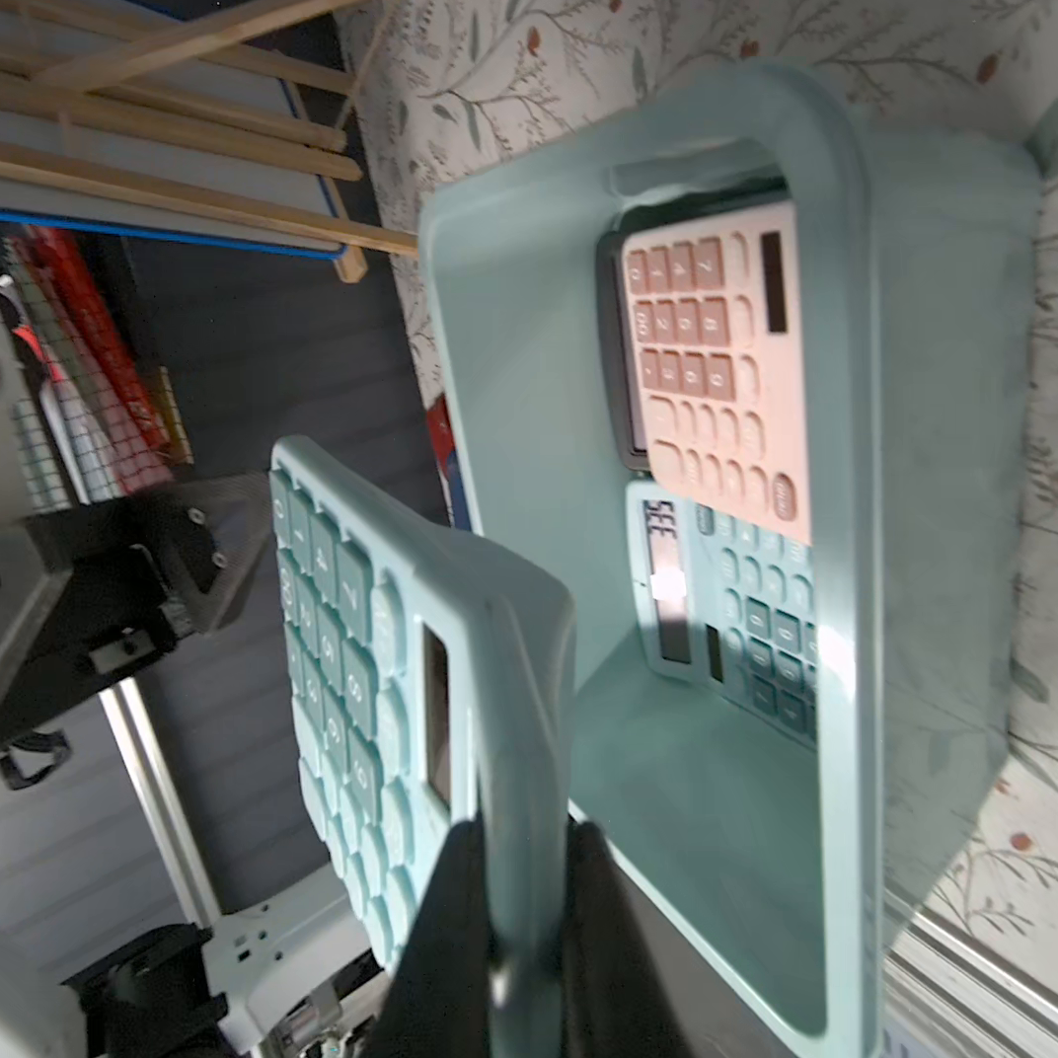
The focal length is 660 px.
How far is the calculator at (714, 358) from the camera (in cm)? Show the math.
True size: about 11.7 cm
Opposite edges: (707, 216), (722, 510)
Size in the image = sqrt((722 - 707)^2 + (510 - 216)^2) = 294 px
Distance from the camera = focal length * true size / size in the image = 660 * 11.7 / 294 = 26.3 cm
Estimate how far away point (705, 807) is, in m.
0.32
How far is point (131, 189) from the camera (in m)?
0.44
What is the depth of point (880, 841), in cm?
18.3
